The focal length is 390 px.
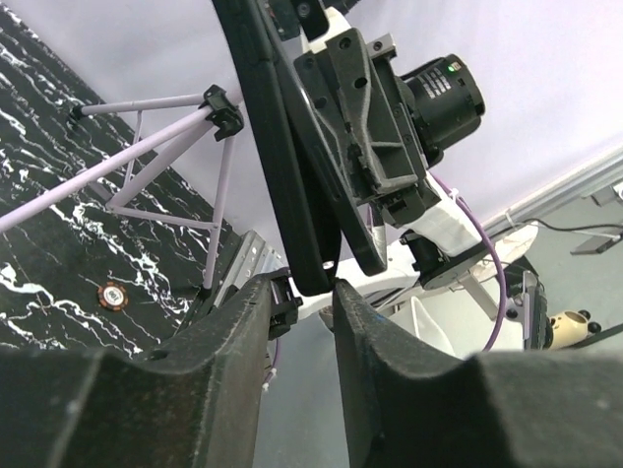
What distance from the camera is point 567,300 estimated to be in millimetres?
2804

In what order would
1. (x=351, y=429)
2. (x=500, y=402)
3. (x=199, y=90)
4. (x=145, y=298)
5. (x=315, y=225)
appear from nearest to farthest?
(x=500, y=402) < (x=351, y=429) < (x=315, y=225) < (x=145, y=298) < (x=199, y=90)

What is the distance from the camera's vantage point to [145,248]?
58.5cm

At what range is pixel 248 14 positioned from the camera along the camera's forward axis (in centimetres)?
12.0

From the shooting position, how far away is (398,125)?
23.9cm

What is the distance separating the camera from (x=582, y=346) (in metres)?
2.510

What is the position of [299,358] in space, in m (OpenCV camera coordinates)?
(-0.023, 0.240, 0.744)

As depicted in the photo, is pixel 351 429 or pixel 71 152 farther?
pixel 71 152

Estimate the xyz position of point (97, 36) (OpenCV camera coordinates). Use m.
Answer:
(-0.377, -0.348, 0.670)

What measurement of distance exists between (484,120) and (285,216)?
2.224 feet

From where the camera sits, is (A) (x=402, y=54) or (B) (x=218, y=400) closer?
(B) (x=218, y=400)

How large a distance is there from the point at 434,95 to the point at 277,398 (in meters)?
0.527

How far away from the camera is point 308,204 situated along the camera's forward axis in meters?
0.132

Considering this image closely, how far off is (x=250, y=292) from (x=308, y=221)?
3.0 centimetres

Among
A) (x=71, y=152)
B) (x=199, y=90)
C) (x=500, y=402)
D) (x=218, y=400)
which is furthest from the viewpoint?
(x=199, y=90)

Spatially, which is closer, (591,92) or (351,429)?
(351,429)

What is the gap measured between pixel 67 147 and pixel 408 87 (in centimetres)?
51.9

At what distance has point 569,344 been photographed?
250.9cm

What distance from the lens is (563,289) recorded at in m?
2.890

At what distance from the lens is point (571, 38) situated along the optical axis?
2.012 feet

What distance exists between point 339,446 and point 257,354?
0.671 metres

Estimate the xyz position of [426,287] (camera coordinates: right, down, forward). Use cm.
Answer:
(17.4, 8.0, 58.4)

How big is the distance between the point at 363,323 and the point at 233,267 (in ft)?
2.202
